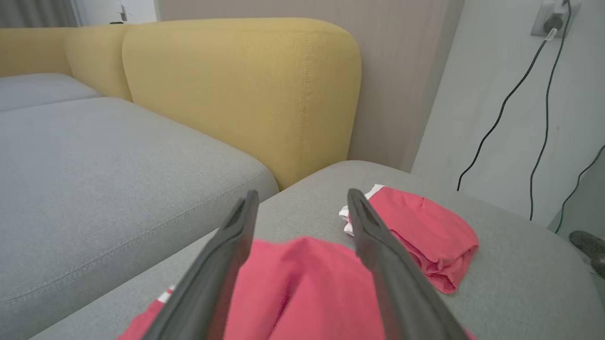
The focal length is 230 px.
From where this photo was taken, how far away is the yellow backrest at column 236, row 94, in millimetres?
638 mm
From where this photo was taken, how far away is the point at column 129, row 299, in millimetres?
259 mm
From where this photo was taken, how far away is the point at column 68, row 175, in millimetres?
481 mm
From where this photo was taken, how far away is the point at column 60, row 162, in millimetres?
527 mm
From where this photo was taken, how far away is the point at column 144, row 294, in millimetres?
262 mm
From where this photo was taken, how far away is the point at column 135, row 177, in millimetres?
493 mm
